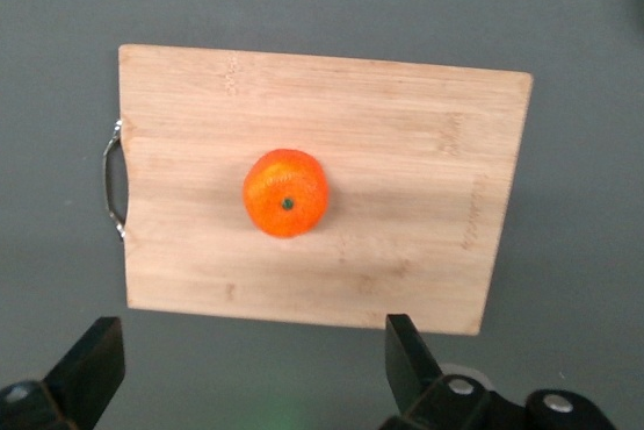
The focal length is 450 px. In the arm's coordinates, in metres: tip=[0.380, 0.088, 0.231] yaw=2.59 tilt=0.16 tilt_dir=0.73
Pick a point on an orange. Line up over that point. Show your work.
Orange: at (284, 190)
Spot straight below the gripper: (281, 202)
Offset right in the image ~ 0.004 m
Offset up in the image ~ 0.009 m
Image right, in the arm's axes = (cos(yaw), sin(yaw)) = (cos(2.59), sin(2.59)) = (-0.852, 0.524)
Image up, in the arm's axes = (-sin(yaw), cos(yaw)) = (-0.524, -0.852)
Move = offset right * image right + offset up * image up = 0.004 * (-0.852, 0.524) + 0.009 * (-0.524, -0.852) = (-0.008, -0.006) m
Target = tip + move = (0.380, 0.088) + (-0.008, -0.006) = (0.372, 0.082) m
Distance to move = sqrt((-0.008)**2 + (-0.006)**2) = 0.010 m
Lined up before the move (within 0.02 m)? 0.010 < 0.02, so yes
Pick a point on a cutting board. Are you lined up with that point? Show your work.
Cutting board: at (413, 141)
Spot straight below the gripper: (281, 202)
Offset right in the image ~ 0.108 m
Offset up in the image ~ 0.035 m
Image right, in the arm's axes = (cos(yaw), sin(yaw)) = (cos(2.59), sin(2.59)) = (-0.852, 0.524)
Image up, in the arm's axes = (-sin(yaw), cos(yaw)) = (-0.524, -0.852)
Move = offset right * image right + offset up * image up = 0.108 * (-0.852, 0.524) + 0.035 * (-0.524, -0.852) = (-0.110, 0.027) m
Target = tip + move = (0.380, 0.088) + (-0.110, 0.027) = (0.270, 0.115) m
Distance to move = sqrt((-0.110)**2 + 0.027**2) = 0.113 m
Lined up (within 0.02 m)? 0.113 >= 0.02, so no
